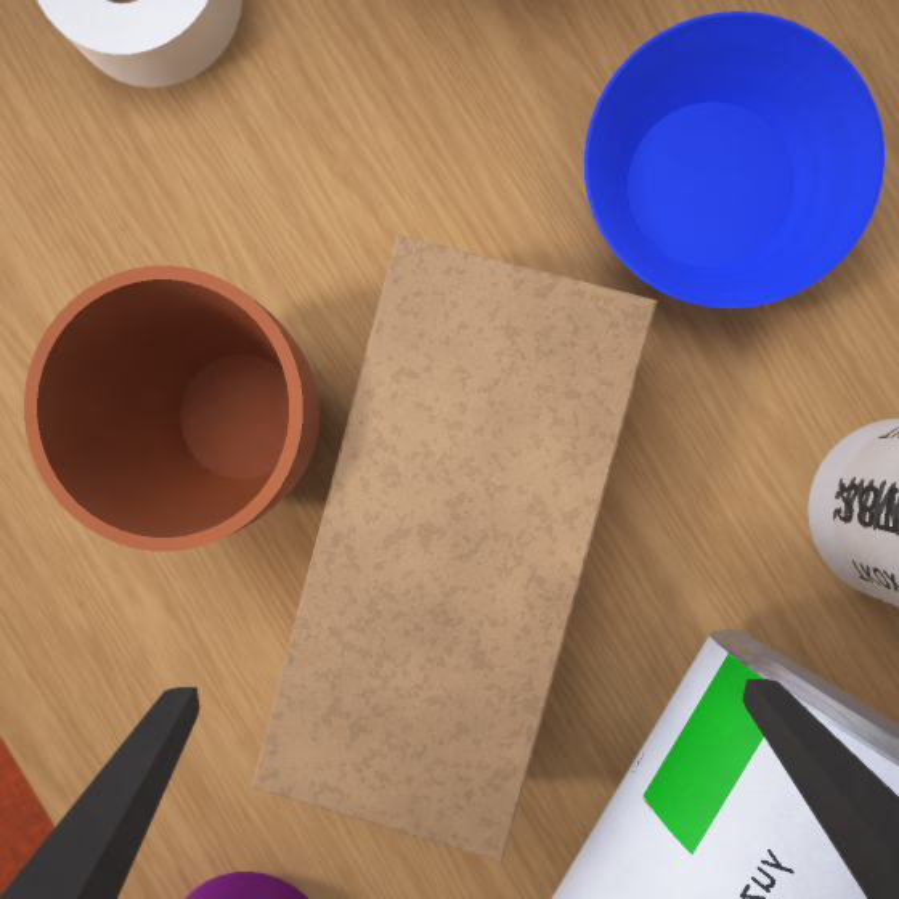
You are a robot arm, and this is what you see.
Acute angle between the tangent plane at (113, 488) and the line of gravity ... 7°
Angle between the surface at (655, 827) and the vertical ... 23°
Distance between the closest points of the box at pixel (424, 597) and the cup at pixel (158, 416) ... 0.8 cm
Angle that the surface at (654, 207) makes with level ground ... 0°
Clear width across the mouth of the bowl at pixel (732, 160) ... 8.8 cm
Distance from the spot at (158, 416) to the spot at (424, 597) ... 11.3 cm
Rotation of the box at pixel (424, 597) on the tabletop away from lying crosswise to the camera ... 75°
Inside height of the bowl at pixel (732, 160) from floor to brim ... 1.8 cm
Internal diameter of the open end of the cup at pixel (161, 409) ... 6.8 cm
